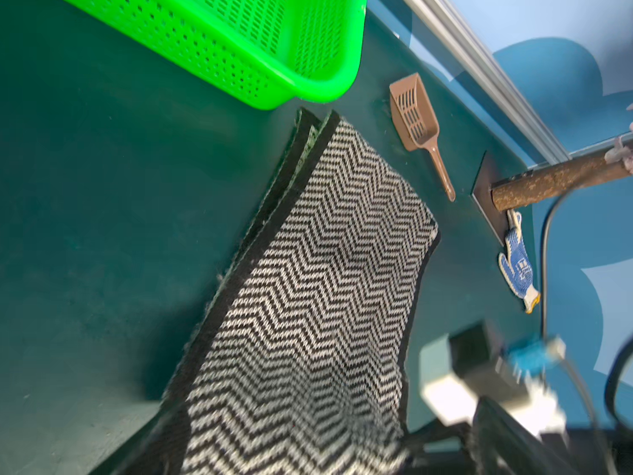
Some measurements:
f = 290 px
Input: Lateral shift needed to align the end effector with the brown slotted scoop at (x=413, y=114)? Roughly is fine.
Output: right: 5 inches
Input: If the gripper were to line up with the basket at (x=263, y=27), would it shift left or right?
Output: left
Input: In the wrist cam view, is the basket at (x=263, y=27) up or down from where the gripper points, and by how much? Roughly is fine.
Output: up: 5 inches
